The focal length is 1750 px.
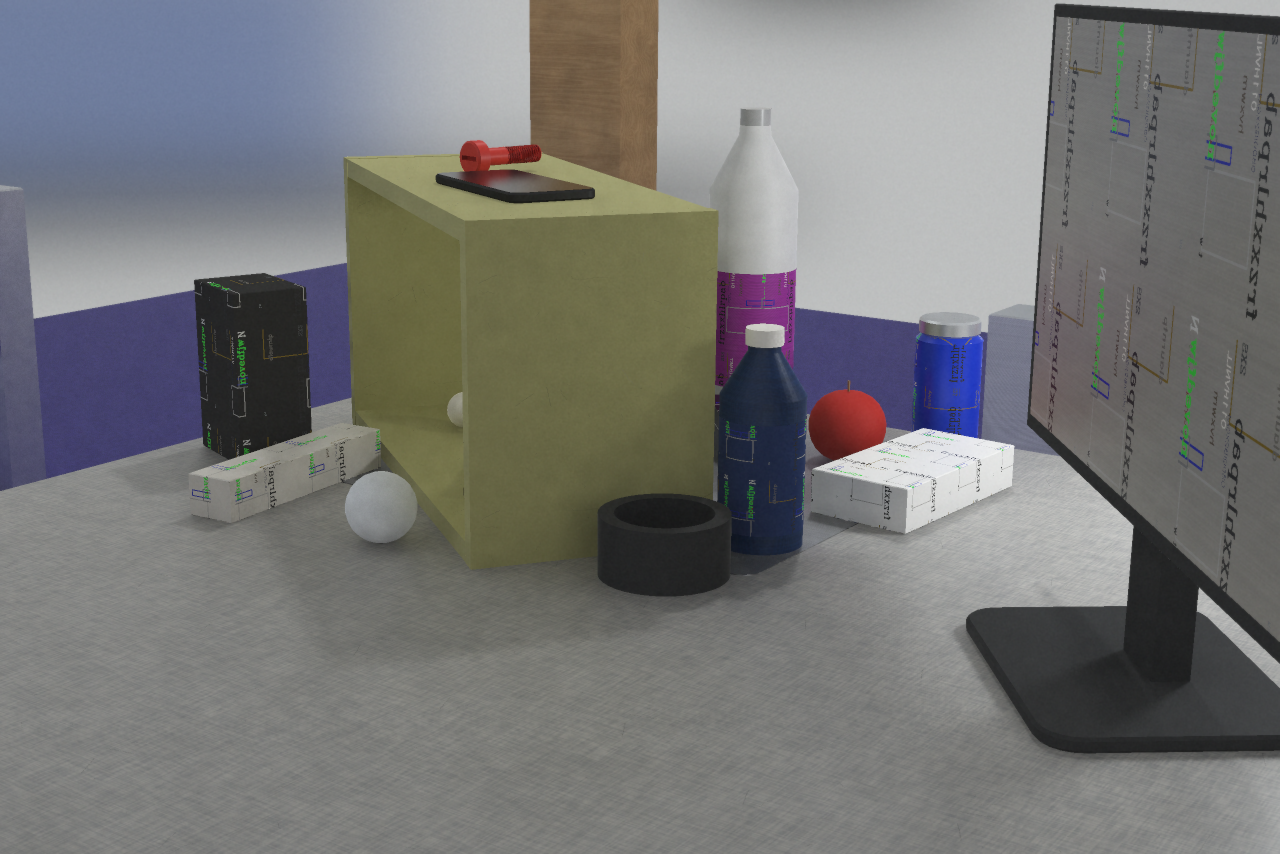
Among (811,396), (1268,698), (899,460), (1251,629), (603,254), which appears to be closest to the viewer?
(1251,629)

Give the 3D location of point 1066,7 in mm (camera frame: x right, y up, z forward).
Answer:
(302, 297, 1238)

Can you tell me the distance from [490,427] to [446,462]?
0.848 feet

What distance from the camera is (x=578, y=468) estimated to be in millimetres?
1331

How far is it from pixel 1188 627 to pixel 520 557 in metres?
0.497

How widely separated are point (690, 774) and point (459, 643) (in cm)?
24.7

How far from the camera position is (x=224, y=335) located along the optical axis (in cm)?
157.6

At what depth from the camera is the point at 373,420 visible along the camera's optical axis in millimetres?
1691

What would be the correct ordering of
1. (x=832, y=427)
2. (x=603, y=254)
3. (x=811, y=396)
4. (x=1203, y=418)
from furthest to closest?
1. (x=811, y=396)
2. (x=832, y=427)
3. (x=603, y=254)
4. (x=1203, y=418)

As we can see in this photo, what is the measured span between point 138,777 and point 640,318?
0.522 m

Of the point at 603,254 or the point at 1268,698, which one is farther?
the point at 603,254

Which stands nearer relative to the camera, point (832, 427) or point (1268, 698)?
point (1268, 698)

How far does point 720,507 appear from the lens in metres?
1.318

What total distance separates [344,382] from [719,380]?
383.8cm

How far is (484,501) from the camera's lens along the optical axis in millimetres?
1311

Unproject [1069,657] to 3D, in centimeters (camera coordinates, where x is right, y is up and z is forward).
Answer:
(27.9, -15.0, 113.6)

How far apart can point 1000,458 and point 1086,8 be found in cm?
45.5

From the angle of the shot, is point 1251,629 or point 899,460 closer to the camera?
point 1251,629

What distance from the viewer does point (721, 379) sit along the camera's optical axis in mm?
1739

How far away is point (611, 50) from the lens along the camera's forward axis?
3204mm

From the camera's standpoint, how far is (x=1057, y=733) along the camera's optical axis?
1.021 metres

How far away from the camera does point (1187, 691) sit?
1083 millimetres

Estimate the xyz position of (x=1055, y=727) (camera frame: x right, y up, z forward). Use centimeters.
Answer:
(24.5, -17.7, 102.9)
